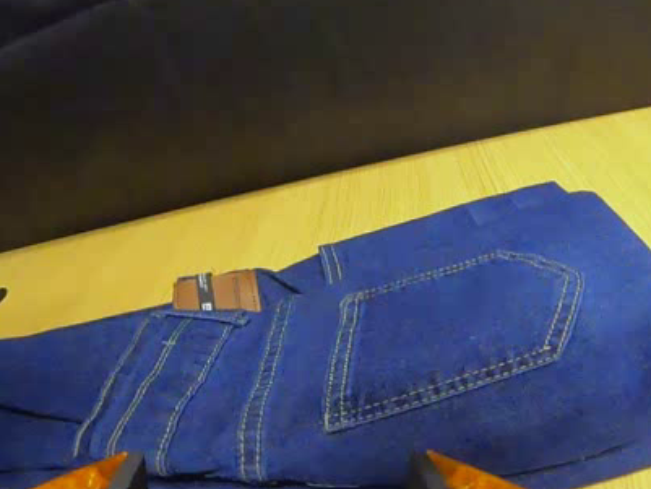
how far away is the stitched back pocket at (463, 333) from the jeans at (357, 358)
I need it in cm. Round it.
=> roughly 5 cm
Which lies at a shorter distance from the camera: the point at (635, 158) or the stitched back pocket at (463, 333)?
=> the stitched back pocket at (463, 333)
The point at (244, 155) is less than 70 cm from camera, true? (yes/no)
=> yes
